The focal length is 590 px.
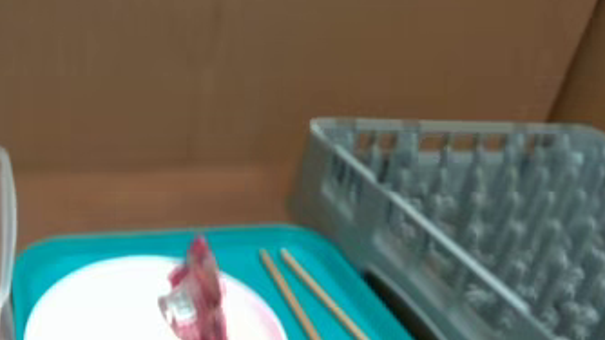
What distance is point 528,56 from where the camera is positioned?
3.172 feet

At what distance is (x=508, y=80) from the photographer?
0.97m

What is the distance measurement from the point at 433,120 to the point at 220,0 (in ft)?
1.37

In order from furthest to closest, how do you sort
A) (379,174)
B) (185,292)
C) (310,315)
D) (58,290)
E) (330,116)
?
(330,116)
(379,174)
(310,315)
(185,292)
(58,290)

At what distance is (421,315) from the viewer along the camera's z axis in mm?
500

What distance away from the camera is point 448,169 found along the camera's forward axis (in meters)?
0.77

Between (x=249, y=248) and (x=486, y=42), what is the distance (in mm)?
531

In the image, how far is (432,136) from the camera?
0.76 metres

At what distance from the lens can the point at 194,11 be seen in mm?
636

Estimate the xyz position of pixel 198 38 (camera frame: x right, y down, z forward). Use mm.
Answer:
(-118, -147, 654)

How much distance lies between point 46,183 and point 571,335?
53.9 centimetres

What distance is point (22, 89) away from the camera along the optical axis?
22.76 inches

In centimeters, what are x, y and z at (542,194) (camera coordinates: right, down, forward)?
(30.7, 3.2, 79.0)

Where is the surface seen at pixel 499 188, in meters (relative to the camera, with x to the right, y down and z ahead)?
(0.250, 0.025, 0.782)

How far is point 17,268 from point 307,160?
0.32 m

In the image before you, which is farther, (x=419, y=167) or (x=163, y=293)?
(x=419, y=167)

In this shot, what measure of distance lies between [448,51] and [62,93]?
54.1 cm

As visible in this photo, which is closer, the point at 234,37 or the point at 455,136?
the point at 234,37

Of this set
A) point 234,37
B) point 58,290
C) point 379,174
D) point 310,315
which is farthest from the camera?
point 379,174

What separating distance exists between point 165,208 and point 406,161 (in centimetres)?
30.9

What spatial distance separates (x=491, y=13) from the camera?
0.88 m

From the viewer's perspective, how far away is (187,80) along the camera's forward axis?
67.2cm

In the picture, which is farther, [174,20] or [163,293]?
[174,20]
